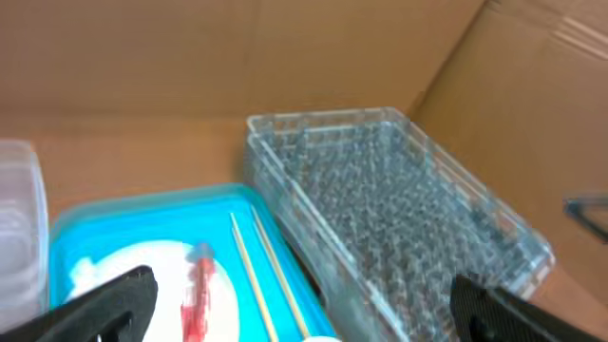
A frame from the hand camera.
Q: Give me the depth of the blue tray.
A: It's about 493 millimeters away.
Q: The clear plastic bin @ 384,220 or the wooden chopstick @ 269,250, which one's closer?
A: The wooden chopstick is closest.
